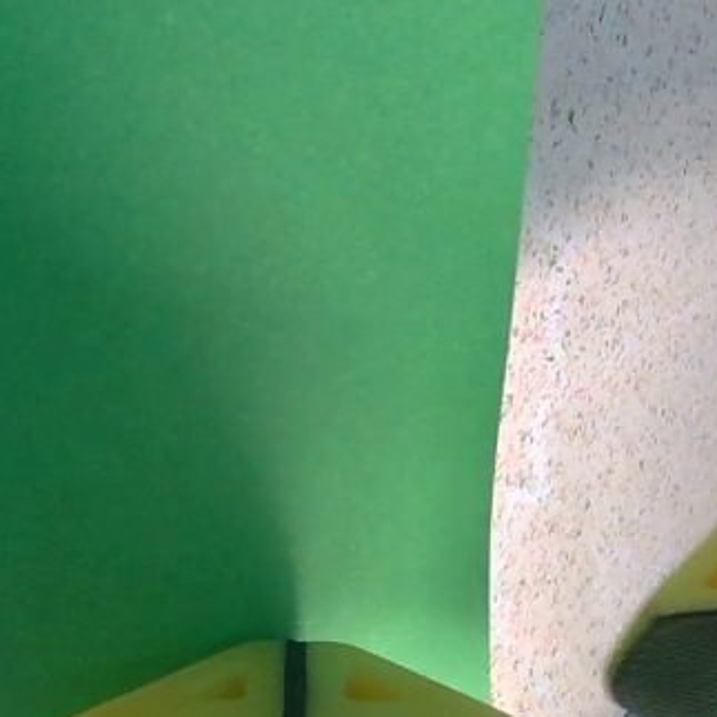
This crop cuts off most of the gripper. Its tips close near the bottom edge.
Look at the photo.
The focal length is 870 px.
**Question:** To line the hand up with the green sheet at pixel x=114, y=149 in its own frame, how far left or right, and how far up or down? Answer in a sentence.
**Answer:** Move the gripper 1.9 centimeters to the left and 5.3 centimeters up.

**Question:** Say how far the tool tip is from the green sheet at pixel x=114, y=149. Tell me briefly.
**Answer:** That's about 6.0 centimeters.

